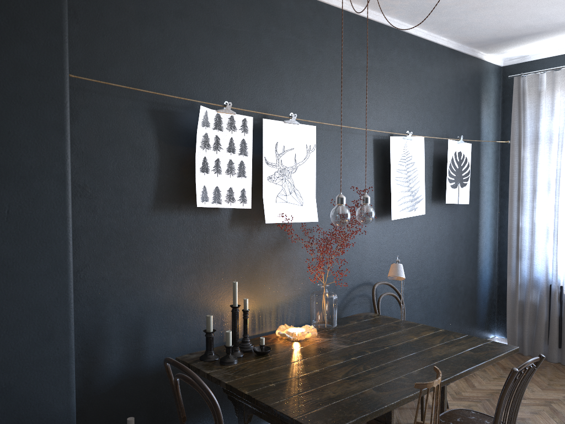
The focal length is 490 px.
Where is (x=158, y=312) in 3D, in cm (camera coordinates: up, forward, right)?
(-51, 271, -69)

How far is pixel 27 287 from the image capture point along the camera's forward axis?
2000mm

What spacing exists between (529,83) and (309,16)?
262cm

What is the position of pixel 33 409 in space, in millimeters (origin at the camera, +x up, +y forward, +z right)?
(-788, 2035, -1036)

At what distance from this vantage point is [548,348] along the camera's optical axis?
15.4 feet

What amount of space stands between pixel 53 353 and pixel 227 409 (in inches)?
51.3

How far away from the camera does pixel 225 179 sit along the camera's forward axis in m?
2.85

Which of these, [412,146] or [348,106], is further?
[412,146]

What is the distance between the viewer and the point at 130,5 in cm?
254

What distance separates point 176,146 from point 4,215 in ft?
3.37

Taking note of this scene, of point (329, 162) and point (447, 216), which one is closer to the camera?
point (329, 162)

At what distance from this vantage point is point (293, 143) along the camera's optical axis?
10.4 feet

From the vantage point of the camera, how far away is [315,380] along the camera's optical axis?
2309 millimetres

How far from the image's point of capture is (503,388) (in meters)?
2.29

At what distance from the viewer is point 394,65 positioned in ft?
13.1

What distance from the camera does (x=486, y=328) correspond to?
5.16 metres

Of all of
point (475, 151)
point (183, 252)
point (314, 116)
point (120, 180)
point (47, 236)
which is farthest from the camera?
point (475, 151)

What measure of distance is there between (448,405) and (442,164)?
2076mm

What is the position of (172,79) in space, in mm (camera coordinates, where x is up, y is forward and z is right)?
(775, 2710, -607)

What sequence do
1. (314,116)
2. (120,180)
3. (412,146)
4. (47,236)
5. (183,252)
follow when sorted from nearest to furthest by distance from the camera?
(47,236), (120,180), (183,252), (314,116), (412,146)

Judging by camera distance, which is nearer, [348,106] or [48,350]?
[48,350]

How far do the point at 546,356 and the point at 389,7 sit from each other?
3.58 m

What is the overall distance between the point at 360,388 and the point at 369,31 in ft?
8.91
